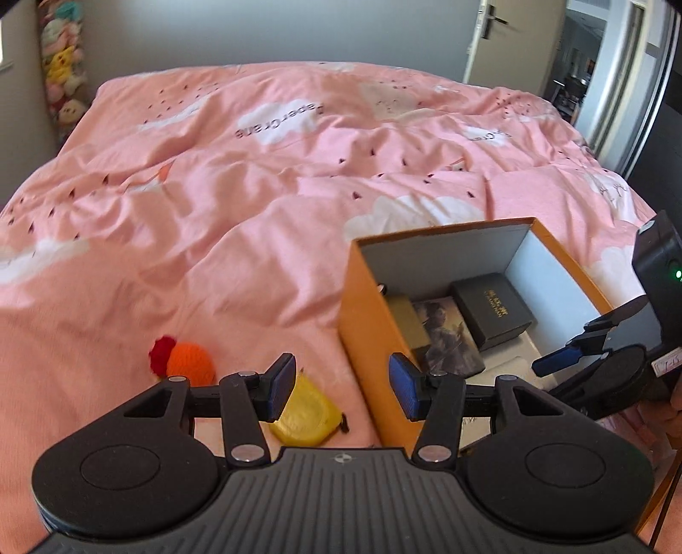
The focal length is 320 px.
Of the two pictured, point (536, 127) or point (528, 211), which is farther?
point (536, 127)

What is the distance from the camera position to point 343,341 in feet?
0.884

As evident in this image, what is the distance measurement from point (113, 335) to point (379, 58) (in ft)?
5.702

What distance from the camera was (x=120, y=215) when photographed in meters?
0.291

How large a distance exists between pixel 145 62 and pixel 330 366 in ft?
5.751

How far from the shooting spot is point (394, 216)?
362 millimetres

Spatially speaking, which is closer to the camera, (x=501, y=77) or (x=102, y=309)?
(x=102, y=309)

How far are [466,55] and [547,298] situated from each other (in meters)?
1.770

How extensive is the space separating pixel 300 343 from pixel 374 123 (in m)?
0.493

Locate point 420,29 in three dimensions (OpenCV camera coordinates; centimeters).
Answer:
(41.9, -134.8, 125.4)

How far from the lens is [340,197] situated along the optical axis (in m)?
0.359

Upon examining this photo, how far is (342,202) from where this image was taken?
35.4 centimetres

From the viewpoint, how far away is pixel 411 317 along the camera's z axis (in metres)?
0.273

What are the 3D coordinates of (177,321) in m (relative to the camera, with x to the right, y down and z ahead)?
(-0.147, 0.035, 0.254)

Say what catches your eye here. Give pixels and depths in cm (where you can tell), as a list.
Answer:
- knitted orange toy (189,362): 21.4 cm
- metal lever handle (493,18)
- wide bed (264,179): 39.7 cm
- plain grey wall (273,33): 118.4 cm
- pale door (511,38): 120.3 cm
- rumpled pink duvet cover (170,255): 28.8 cm

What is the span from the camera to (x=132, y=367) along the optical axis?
20.6 cm

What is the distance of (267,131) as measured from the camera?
501 millimetres

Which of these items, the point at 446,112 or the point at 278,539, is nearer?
the point at 278,539
